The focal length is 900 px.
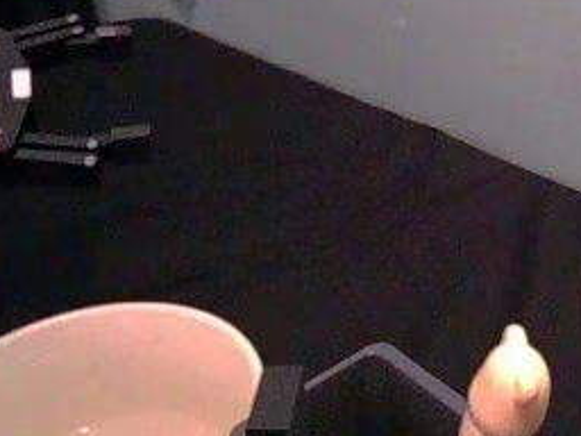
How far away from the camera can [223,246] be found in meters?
0.552

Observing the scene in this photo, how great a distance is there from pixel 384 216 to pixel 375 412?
0.295m

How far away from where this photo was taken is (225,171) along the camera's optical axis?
0.638 m

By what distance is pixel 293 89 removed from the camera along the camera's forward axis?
752 mm

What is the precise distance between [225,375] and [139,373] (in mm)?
45

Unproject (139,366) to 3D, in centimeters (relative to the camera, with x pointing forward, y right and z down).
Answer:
(39.1, -6.0, 6.0)

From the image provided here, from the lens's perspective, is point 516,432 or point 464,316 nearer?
point 516,432

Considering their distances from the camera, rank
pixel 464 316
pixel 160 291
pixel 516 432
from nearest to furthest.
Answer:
pixel 516 432 → pixel 464 316 → pixel 160 291

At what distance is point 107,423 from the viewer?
1.301ft

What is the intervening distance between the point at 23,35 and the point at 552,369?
0.319 metres

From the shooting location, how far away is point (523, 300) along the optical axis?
0.462 metres

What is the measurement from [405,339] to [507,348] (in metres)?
0.259

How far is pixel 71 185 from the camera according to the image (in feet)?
1.450

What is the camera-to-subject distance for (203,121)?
0.719m

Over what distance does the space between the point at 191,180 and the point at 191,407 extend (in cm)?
26.9

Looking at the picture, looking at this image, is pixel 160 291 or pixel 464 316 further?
pixel 160 291

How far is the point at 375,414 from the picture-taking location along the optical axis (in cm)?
26.7

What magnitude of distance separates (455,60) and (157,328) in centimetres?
32.2

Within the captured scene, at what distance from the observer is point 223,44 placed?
873 millimetres

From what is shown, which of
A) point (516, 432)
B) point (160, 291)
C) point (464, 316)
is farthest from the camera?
point (160, 291)

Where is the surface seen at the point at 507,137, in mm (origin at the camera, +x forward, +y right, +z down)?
(602, 149, -55)

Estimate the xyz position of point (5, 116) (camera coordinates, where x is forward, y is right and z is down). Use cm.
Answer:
(43.7, -13.0, -4.8)
